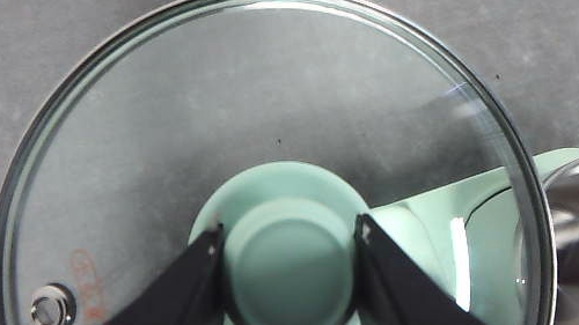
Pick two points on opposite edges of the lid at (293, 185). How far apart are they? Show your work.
Actual size ~ 15.2 cm
Edges: (5, 185), (539, 185)
Apparent size = 539 - 5 = 534 px
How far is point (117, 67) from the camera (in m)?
0.152
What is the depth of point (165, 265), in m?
0.422
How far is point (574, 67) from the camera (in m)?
0.524
